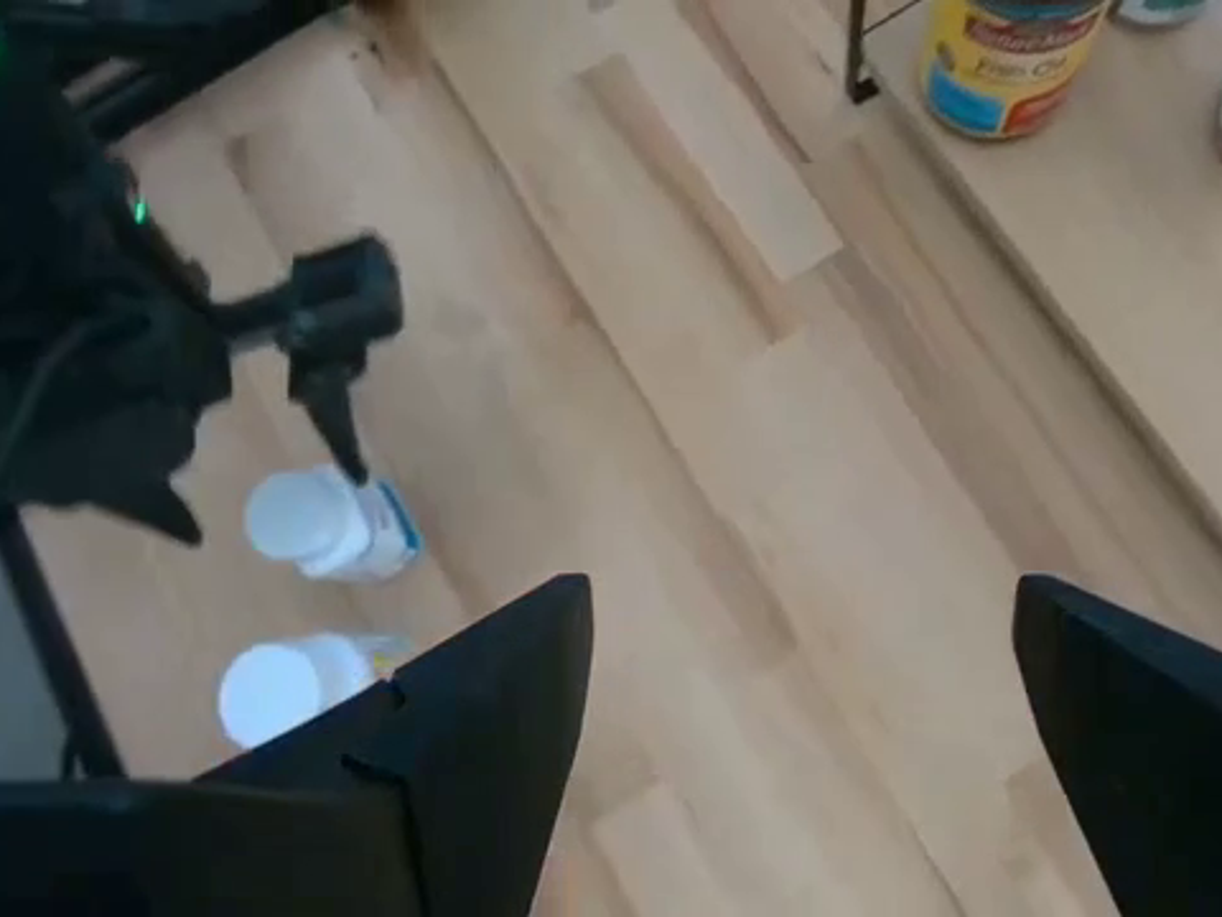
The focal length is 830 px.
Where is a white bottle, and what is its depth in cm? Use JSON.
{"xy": [324, 523], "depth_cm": 36.0}
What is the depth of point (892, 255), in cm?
44.3
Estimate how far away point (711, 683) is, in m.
0.41
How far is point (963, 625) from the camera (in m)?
0.41
